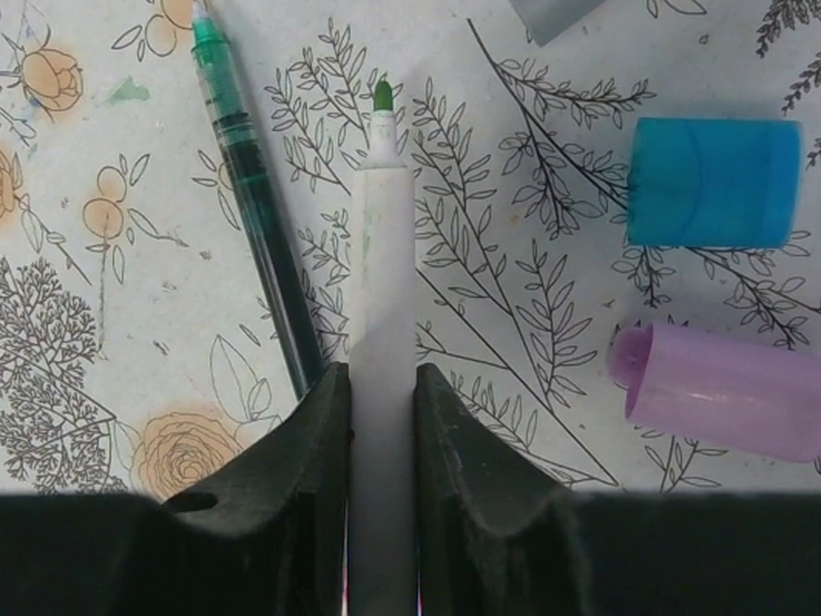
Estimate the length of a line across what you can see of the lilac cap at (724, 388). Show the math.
Actual size: about 2.2 cm
Edge pixels: (714, 441), (735, 340)
Apparent size = sqrt((735 - 714)^2 + (441 - 340)^2) = 103 px
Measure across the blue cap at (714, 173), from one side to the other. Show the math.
Actual size: about 2.5 cm
Edge pixels: (713, 246), (716, 121)
Apparent size = sqrt((716 - 713)^2 + (246 - 121)^2) = 125 px
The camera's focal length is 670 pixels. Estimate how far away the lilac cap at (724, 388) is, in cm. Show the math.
Distance = focal length * actual size / apparent size = 670 * 2.2 / 103 = 14.3 cm
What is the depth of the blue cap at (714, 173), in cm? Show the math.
Distance = focal length * actual size / apparent size = 670 * 2.5 / 125 = 13.4 cm
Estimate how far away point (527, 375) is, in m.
0.17
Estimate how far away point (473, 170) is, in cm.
15.7
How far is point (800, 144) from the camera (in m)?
0.13
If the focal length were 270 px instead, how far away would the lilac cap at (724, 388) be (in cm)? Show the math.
Distance = focal length * actual size / apparent size = 270 * 2.2 / 103 = 5.8 cm
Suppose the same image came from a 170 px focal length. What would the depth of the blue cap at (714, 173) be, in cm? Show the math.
Distance = focal length * actual size / apparent size = 170 * 2.5 / 125 = 3.4 cm
